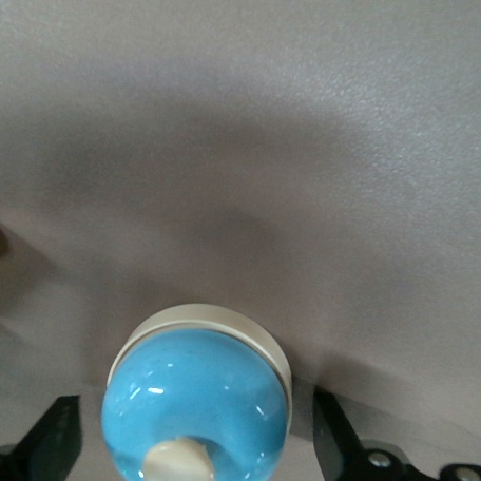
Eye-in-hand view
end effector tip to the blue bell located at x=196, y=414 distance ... 0.056 m
